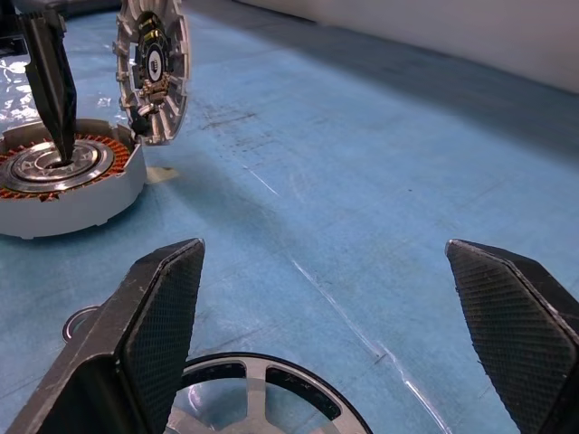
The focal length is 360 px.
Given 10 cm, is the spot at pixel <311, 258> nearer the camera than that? No.
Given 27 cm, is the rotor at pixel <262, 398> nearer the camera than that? Yes.
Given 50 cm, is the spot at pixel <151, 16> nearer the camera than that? Yes.
